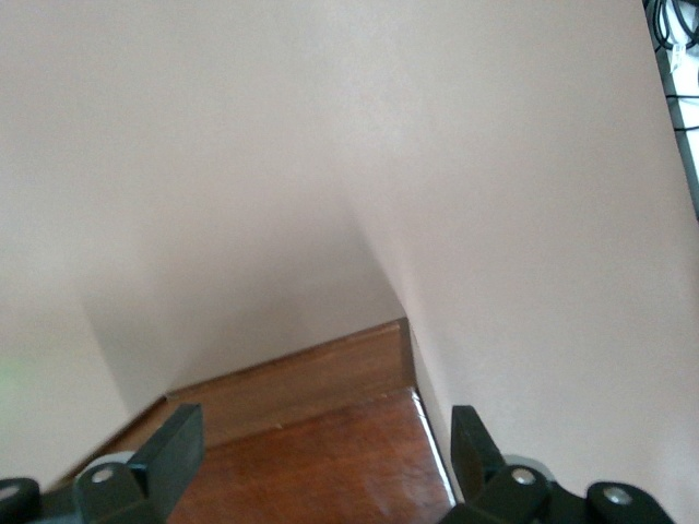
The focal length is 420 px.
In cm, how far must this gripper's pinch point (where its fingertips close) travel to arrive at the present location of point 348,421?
17.4

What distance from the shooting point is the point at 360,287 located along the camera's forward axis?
0.530m

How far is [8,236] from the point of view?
563mm

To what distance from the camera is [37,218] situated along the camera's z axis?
1.824ft

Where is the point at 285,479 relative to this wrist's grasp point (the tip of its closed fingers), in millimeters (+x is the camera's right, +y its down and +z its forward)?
(-44, 109, 173)

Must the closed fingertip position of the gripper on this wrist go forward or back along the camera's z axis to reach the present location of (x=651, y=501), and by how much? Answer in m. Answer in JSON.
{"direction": "back", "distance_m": 0.069}

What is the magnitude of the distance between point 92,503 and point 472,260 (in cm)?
47.0

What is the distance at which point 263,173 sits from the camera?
0.522 metres

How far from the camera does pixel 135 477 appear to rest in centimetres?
11.0

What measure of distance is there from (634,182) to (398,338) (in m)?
0.330

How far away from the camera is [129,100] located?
20.67 inches

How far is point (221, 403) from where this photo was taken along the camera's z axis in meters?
0.444

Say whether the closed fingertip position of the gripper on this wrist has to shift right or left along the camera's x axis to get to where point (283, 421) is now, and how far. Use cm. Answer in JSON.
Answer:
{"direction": "left", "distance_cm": 4.5}

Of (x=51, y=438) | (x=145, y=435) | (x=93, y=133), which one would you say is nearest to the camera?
(x=145, y=435)

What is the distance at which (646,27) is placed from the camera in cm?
46.5

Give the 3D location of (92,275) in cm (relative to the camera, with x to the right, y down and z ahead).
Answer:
(-34.7, 1.2, 56.0)

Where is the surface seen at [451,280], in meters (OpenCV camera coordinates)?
(0.121, 0.016, 0.519)

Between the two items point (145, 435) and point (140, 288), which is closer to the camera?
point (145, 435)

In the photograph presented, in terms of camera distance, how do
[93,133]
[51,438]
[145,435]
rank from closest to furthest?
[145,435] → [93,133] → [51,438]

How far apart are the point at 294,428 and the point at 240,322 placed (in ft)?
0.805

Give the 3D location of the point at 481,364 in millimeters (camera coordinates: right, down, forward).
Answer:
(160, 122, 529)

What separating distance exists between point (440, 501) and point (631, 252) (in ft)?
1.213

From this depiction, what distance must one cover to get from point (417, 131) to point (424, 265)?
0.526 ft

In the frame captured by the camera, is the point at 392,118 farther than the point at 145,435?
Yes

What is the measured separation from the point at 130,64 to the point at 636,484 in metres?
0.824

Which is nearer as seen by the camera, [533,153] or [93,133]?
[533,153]

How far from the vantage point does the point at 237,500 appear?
1.127 feet
